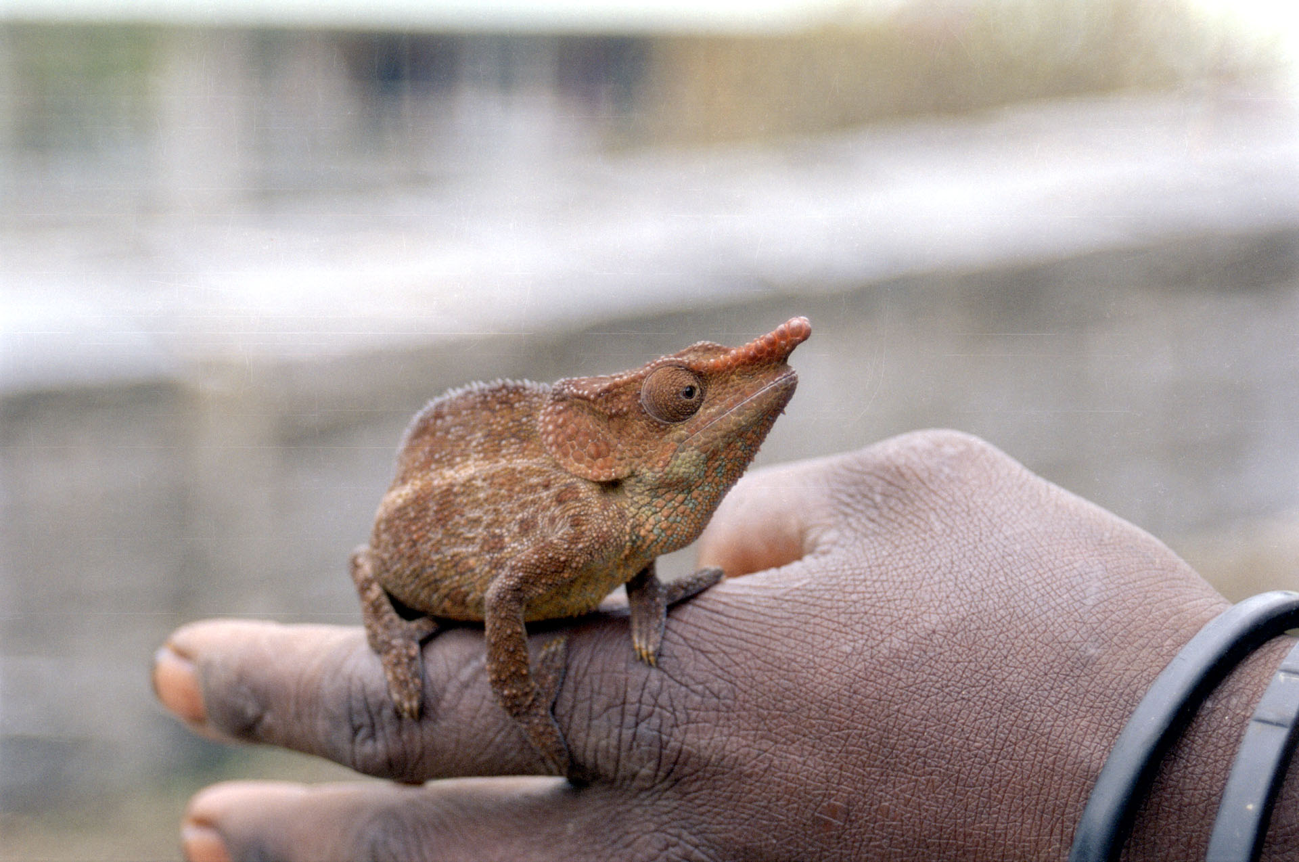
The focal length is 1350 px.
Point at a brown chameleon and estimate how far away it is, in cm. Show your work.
Position in the image: (559, 508)
Opposite edges: (372, 640), (808, 333)
Size in the image = √((808 - 372)² + (640 - 333)²) = 533 px
Actual size ≈ 6.6 cm
Depth = focal length × actual size / size in the image = 1350 × 6.6 / 533 = 16.7 cm
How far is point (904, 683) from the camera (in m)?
0.17
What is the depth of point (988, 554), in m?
0.18
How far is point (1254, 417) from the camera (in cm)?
22.6
